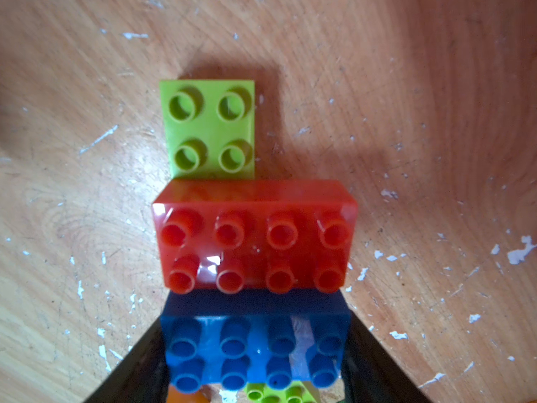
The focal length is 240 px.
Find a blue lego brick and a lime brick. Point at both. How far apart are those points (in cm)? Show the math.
Blue lego brick: pixel (253, 335), depth ≈ 8.0 cm
Lime brick: pixel (208, 109), depth ≈ 8.0 cm
Offset in the image plane ≈ 7.2 cm
Depth offset = 8.0 - 8.0 = 0.0 cm
Distance = √(offset in the image plane² + depth offset²) = √(7.2² + 0.0²) = 7.2 cm
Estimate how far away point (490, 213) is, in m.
0.12
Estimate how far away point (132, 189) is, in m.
0.11
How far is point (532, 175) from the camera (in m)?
0.11
